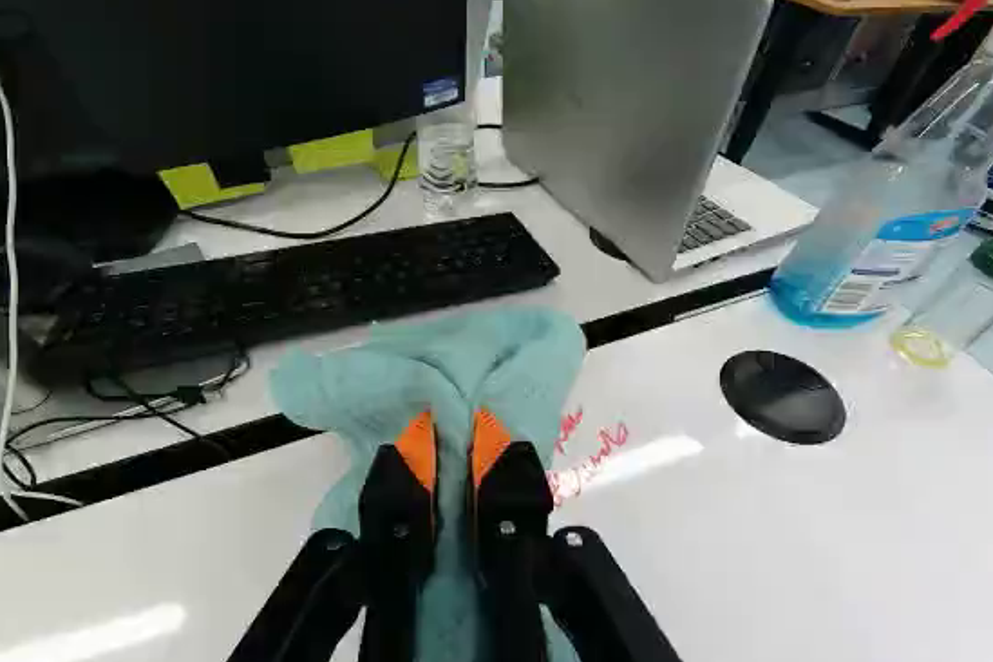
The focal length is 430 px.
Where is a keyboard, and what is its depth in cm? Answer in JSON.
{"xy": [313, 290], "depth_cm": 38.2}
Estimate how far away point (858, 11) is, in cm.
138.0
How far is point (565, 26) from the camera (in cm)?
39.4
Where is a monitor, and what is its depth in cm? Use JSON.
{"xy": [221, 15], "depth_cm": 26.6}
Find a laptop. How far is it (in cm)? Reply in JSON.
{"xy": [626, 87], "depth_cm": 35.8}
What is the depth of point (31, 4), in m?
0.23
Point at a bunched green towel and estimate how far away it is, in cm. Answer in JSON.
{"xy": [500, 378], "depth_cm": 17.7}
